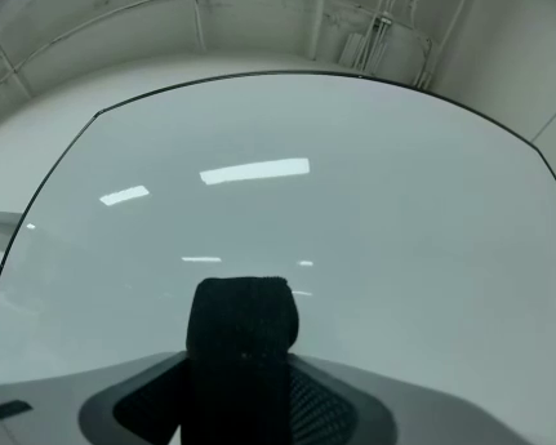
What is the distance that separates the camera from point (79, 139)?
300 millimetres

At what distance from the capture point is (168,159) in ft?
0.689

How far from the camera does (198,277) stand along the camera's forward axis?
0.130m

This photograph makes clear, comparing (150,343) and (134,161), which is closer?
(150,343)

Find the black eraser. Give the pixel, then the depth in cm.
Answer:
(239, 364), 7.9 cm

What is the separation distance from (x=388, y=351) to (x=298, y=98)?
1.040ft

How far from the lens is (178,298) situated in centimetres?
12.1

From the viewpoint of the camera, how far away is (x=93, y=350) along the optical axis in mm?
91

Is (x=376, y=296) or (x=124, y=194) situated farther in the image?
(x=124, y=194)

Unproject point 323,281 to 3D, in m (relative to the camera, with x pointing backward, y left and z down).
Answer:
(-0.130, -0.032, 0.039)

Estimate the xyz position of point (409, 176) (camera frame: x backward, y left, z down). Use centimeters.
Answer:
(-18.9, -13.4, -5.0)

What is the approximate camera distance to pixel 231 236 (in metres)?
0.149

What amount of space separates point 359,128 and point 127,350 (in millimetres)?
325

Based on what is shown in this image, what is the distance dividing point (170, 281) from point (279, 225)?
0.314 feet

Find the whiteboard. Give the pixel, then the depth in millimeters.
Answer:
[365, 223], 156 millimeters

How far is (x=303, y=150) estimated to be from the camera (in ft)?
0.676

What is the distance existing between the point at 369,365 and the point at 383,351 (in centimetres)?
1.3

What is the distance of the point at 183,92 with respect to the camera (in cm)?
33.3

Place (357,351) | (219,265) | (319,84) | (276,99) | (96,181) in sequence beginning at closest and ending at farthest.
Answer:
1. (357,351)
2. (219,265)
3. (96,181)
4. (276,99)
5. (319,84)
